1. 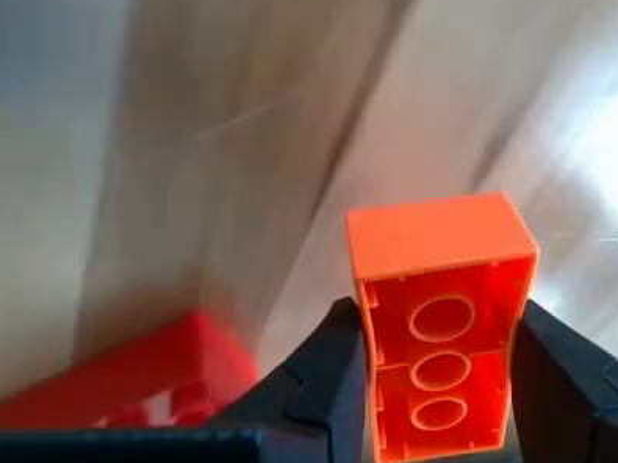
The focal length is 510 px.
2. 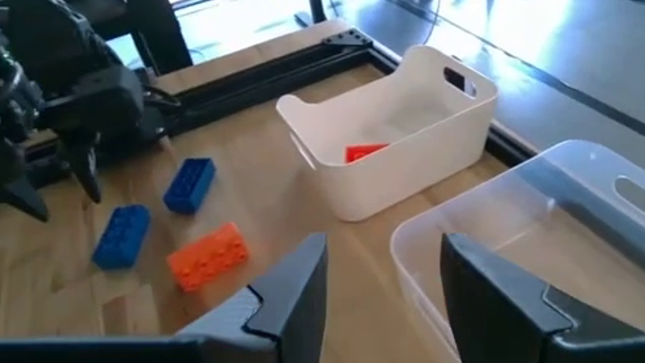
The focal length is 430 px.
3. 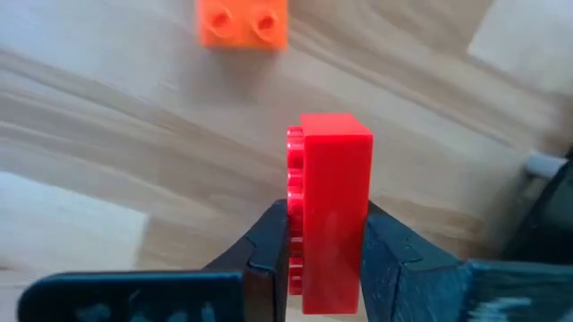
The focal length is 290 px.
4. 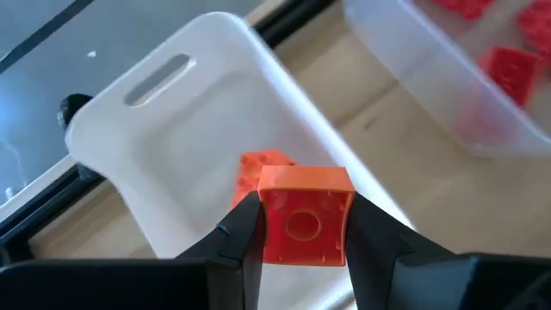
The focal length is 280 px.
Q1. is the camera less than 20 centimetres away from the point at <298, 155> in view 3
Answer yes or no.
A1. Yes.

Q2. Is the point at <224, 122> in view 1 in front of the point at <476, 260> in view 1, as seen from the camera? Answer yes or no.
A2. No.

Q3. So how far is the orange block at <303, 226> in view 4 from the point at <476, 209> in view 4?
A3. 18 centimetres.

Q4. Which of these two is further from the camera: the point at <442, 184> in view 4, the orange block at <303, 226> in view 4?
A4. The point at <442, 184> in view 4.

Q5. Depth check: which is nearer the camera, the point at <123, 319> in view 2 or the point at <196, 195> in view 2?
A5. The point at <123, 319> in view 2.

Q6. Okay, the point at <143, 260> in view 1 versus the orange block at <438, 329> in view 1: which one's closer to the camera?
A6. The orange block at <438, 329> in view 1.

